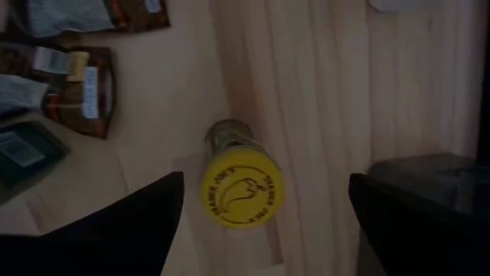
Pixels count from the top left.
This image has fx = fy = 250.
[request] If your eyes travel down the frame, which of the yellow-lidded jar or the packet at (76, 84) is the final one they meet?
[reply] The yellow-lidded jar.
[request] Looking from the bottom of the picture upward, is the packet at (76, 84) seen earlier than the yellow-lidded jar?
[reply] No.
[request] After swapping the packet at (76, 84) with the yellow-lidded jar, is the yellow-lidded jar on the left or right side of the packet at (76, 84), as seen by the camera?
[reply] Left.
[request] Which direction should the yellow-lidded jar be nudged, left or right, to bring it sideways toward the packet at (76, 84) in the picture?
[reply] Left.
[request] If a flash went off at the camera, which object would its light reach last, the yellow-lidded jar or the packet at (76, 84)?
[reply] The packet.
